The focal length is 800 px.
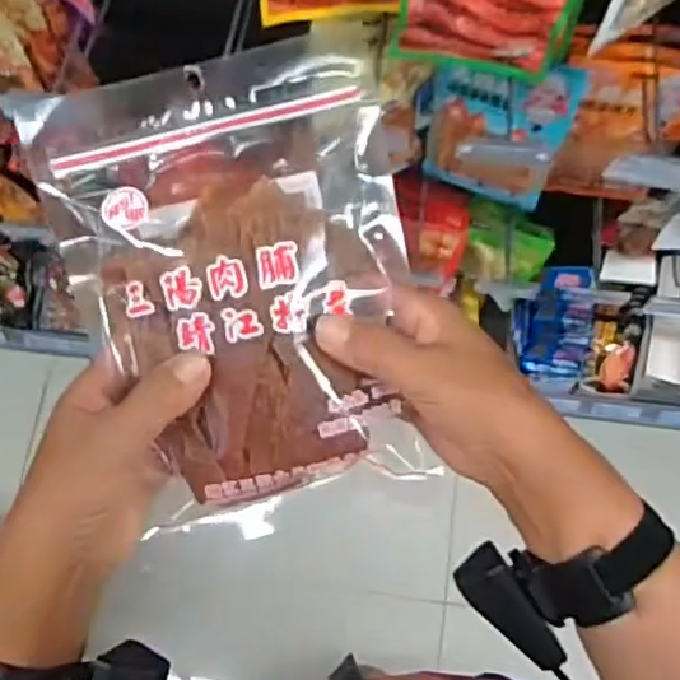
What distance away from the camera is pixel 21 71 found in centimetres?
93.4

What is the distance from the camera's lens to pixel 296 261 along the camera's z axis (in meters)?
0.395

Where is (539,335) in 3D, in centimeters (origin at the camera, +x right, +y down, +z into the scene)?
(31.0, -0.7, 123.4)

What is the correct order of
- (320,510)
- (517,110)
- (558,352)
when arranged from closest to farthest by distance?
(320,510)
(517,110)
(558,352)

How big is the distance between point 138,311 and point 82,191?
68 mm

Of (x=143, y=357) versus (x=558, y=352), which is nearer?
(x=143, y=357)

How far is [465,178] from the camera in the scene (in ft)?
3.455

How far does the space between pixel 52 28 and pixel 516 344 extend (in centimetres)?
78.3

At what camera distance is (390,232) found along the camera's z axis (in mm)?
414

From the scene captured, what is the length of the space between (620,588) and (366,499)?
1.012 ft

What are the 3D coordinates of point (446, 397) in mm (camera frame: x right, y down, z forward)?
(53, 29, 393)

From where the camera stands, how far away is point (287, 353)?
0.398 m

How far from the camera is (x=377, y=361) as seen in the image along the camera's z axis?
0.393 meters

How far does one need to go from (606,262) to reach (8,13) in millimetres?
894

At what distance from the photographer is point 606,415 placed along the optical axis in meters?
1.346

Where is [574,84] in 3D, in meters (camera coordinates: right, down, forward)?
(0.251, -0.272, 0.850)

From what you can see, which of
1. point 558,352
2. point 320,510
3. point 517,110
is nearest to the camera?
point 320,510

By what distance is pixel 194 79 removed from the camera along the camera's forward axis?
15.94 inches

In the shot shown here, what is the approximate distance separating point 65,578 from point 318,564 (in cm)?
30.7

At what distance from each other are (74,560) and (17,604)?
0.031 m

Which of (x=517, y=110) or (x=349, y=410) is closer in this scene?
(x=349, y=410)

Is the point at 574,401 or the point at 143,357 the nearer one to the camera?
the point at 143,357

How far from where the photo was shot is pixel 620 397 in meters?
1.308
